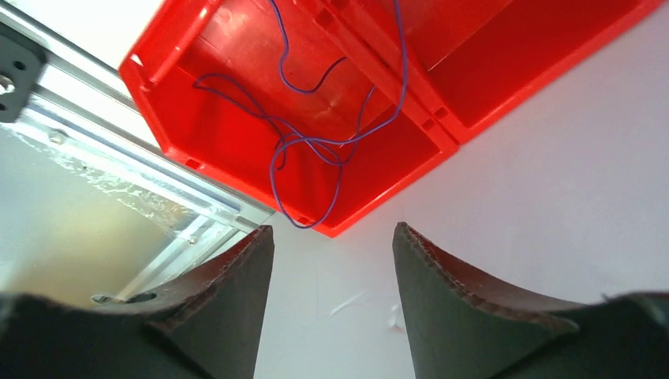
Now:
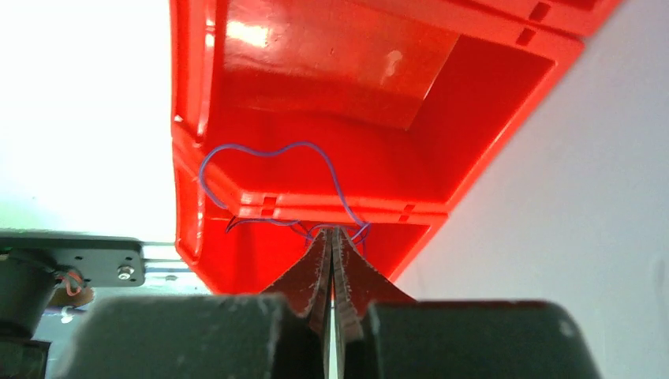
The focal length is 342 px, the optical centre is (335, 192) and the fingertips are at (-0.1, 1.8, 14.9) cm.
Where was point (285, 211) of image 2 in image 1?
[344, 33]
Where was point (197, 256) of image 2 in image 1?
[153, 83]
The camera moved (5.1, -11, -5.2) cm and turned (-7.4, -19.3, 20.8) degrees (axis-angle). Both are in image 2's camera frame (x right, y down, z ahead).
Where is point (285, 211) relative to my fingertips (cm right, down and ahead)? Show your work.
Match in image 1: (344, 33)
Lens distortion: small
With the camera's turn undone = (344, 33) rotated by (7.4, 19.3, -20.8) degrees = (393, -45)
Parallax in y = -45 − 211 = -256 px
Pixels from centre = -45 − 192 = -237 px
Depth = (focal length × move down − pixels from centre × move ahead) / parallax = (342 × (-11) − (-237) × (-5.2)) / (-256) = (-3762 − 1232.4) / (-256) = -4994.4 / (-256) = 19.5 cm
Right of the camera = (x − centre x) × depth / focal length = (285 − 335) × 19.5 / 342 = -2.9 cm
Down from the camera = (y − centre y) × depth / focal length = (211 − 192) × 19.5 / 342 = 1.1 cm
From the fingertips = (right, down, depth) − fingertips = (-2.9, 1.1, 19.5) − (-0.1, 1.8, 14.9) = (-2.8, -0.7, 4.6) cm
Would the fingertips close on that exact spot? no
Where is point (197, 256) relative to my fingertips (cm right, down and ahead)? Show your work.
Match in image 1: (153, 83)
Lens distortion: small
With the camera's turn undone = (153, 83) rotated by (7.4, 19.3, -20.8) degrees = (246, 97)
Parallax in y = 97 − 256 = -159 px
Pixels from centre = 97 − 192 = -95 px
Depth = (focal length × move down − pixels from centre × move ahead) / parallax = (342 × (-11) − (-95) × (-5.2)) / (-159) = (-3762 − 494) / (-159) = -4256 / (-159) = 26.8 cm
Right of the camera = (x − centre x) × depth / focal length = (197 − 335) × 26.8 / 342 = -10.8 cm
Down from the camera = (y − centre y) × depth / focal length = (256 − 192) × 26.8 / 342 = 5.0 cm
From the fingertips = (right, down, depth) − fingertips = (-10.8, 5.0, 26.8) − (-0.1, 1.8, 14.9) = (-10.7, 3.2, 11.9) cm
Would the fingertips close on that exact spot? no
